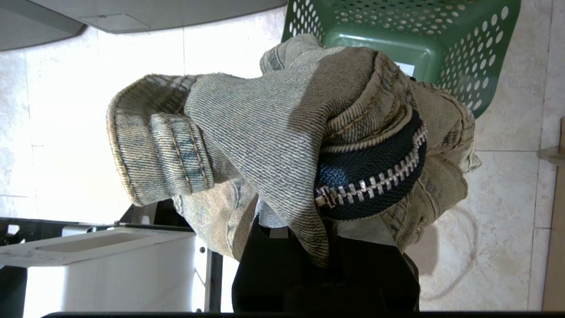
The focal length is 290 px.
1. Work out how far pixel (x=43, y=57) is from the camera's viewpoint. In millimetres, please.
1052 mm.
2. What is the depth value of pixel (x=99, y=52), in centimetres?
100.2 cm.
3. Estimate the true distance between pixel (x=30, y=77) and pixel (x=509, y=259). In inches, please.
66.6 in.
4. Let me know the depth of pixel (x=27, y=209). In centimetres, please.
115.7 cm.
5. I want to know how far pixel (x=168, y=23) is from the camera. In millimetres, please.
840 mm.
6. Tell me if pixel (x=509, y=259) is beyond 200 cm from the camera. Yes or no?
No.
